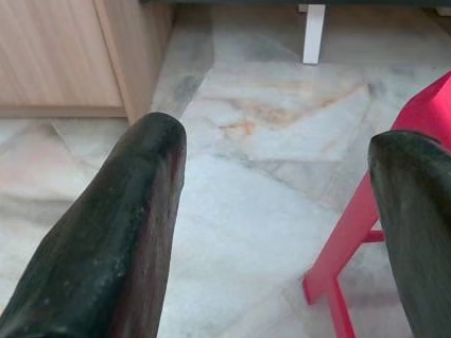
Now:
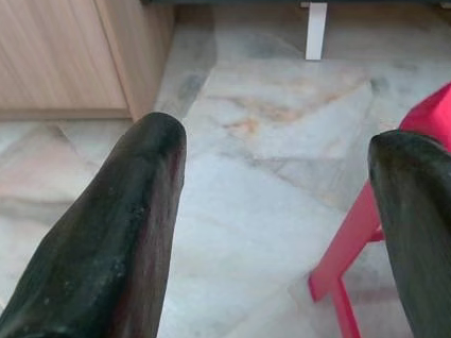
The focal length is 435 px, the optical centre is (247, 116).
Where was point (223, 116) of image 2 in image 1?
[219, 117]
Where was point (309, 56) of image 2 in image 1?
[306, 60]
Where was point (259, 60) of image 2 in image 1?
[256, 62]
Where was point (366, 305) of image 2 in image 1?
[361, 310]
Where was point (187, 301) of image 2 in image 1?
[178, 302]
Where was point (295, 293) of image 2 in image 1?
[289, 296]
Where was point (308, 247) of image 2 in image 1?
[303, 249]
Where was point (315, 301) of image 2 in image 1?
[310, 303]
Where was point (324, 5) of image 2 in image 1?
[322, 8]
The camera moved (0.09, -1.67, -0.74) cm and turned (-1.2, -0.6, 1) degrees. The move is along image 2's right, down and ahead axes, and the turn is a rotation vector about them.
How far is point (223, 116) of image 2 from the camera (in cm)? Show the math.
Match in image 1: (219, 117)
Lens distortion: small
Corrected for the turn = (219, 117) rotated by (1.2, 0.6, -1) degrees = (224, 108)
Parallax in y = 108 − 116 = -8 px, too small to triangulate
Depth ≈ 92.7 cm
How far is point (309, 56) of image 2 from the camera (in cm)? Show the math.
Match in image 1: (306, 60)
Lens distortion: small
Corrected for the turn = (306, 60) rotated by (1.2, 0.6, -1) degrees = (310, 50)
Parallax in y = 50 − 56 = -6 px, too small to triangulate
Depth ≈ 104.2 cm
